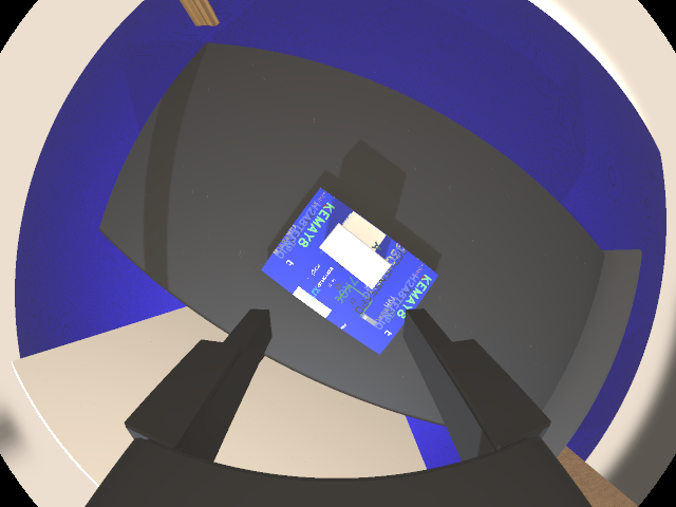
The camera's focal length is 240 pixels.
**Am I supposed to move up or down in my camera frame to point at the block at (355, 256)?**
Up.

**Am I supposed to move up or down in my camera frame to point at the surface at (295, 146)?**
Up.

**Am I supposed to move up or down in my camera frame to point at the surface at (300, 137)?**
Up.

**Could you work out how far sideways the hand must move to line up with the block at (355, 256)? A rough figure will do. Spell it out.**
Right two centimetres.

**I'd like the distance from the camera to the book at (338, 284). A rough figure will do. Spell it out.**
Thirty-four centimetres.

